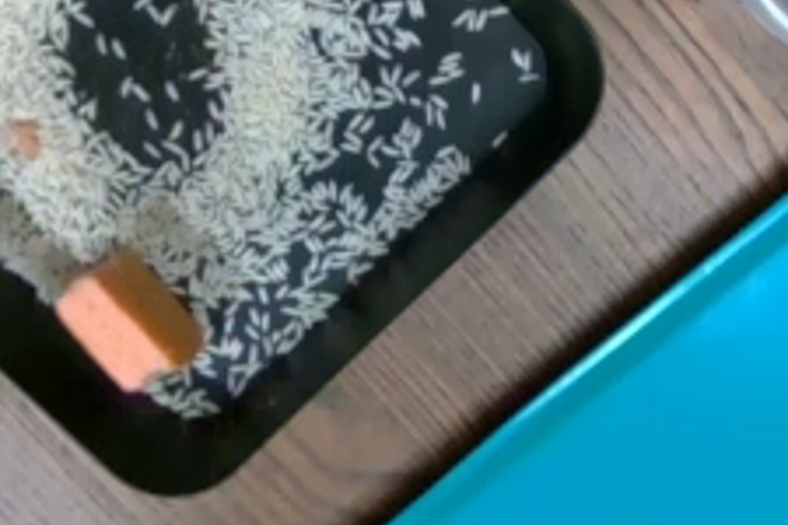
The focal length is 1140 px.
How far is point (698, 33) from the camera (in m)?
0.35
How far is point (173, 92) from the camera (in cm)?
34.7
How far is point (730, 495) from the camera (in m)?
0.37
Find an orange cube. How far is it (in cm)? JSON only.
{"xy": [127, 316], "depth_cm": 32.2}
